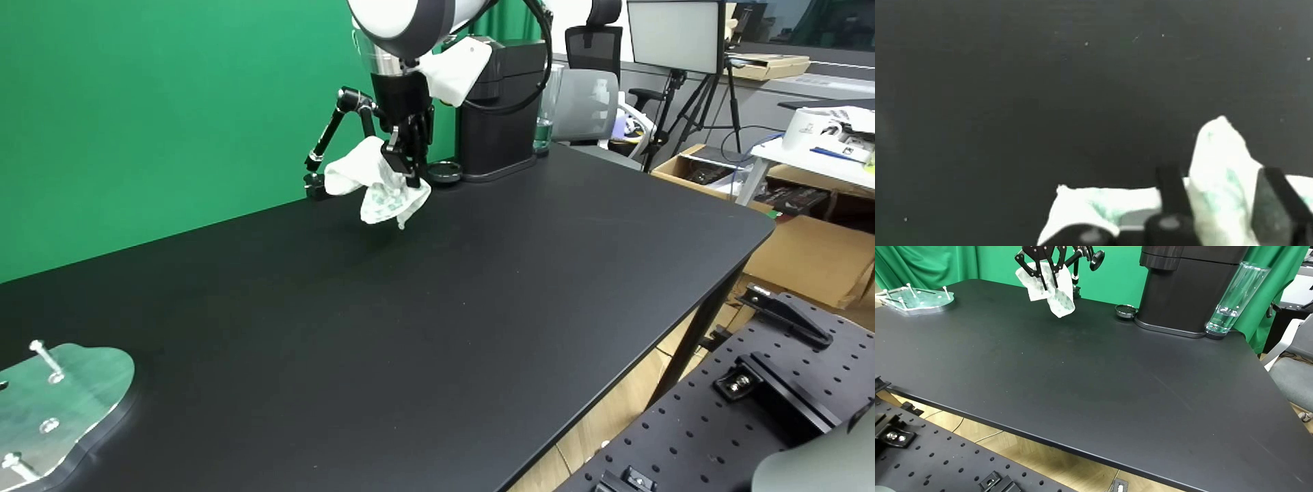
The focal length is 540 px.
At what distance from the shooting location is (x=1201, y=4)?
0.29 meters

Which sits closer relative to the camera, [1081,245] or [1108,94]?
[1081,245]

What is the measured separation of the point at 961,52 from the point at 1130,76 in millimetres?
106

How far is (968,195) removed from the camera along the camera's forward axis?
36.5 centimetres

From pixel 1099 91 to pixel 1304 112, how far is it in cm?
11.6

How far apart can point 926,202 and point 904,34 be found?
4.45 inches

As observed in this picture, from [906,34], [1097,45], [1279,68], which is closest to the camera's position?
[1279,68]

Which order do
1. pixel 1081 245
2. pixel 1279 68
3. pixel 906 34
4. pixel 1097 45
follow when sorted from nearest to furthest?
pixel 1081 245 → pixel 1279 68 → pixel 1097 45 → pixel 906 34

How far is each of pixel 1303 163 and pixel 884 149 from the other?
0.27 meters

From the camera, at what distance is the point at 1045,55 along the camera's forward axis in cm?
32.3

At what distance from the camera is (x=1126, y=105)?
0.32m

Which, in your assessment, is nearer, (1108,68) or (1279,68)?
(1279,68)

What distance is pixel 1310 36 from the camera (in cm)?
28.1

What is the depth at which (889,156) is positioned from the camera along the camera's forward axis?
0.37 m

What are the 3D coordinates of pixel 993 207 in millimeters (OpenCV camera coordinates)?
(-66, 56, 363)

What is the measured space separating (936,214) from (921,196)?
16 millimetres

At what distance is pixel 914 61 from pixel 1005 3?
73mm

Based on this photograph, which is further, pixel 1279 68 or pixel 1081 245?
pixel 1279 68

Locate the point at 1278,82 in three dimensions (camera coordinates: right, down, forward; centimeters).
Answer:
(10.0, -2.2, 29.2)

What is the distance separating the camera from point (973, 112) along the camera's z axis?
347mm

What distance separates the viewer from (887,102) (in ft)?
1.18

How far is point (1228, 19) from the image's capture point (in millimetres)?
290

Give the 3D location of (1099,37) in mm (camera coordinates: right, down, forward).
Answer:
(3, -49, 312)
